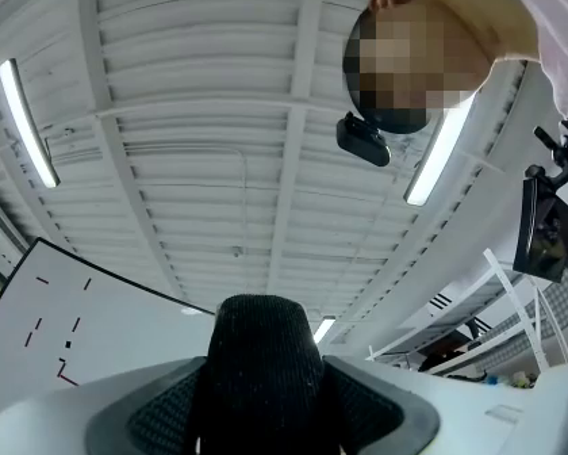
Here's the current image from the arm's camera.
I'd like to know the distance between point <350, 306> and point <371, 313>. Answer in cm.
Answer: 52.2cm.
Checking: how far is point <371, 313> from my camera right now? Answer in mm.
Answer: 3624mm.
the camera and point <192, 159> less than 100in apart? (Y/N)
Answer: Y.
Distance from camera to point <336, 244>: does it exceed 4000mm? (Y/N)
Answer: N.
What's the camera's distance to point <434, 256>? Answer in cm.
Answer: 238.8cm.
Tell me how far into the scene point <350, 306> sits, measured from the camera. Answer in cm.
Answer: 351.6cm.
